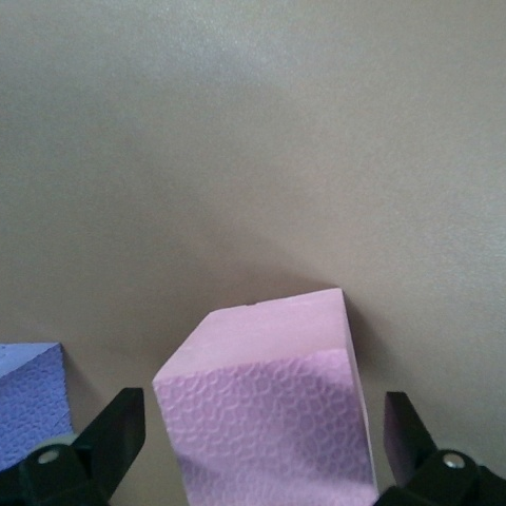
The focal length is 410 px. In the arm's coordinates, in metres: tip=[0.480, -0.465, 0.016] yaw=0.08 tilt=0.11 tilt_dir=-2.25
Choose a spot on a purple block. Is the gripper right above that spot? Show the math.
Purple block: pixel (7, 387)
Where the gripper would land: (265, 412)
Error right in the picture ≈ -0.104 m
Error up in the picture ≈ 0.011 m
Picture right, in the arm's axes = (cos(yaw), sin(yaw)) = (cos(0.08), sin(0.08)) = (0.997, 0.080)
Picture up, in the arm's axes = (-sin(yaw), cos(yaw)) = (-0.080, 0.997)
Move = error right · picture right + error up · picture up = -0.104 · (0.997, 0.080) + 0.011 · (-0.080, 0.997) = (-0.105, 0.003) m
New position = tip + move = (0.480, -0.465) + (-0.105, 0.003) = (0.375, -0.462) m
Length of the move = √((-0.105)² + 0.003²) = 0.105 m
Lined up (within 0.02 m)? 0.105 ≥ 0.02, so no
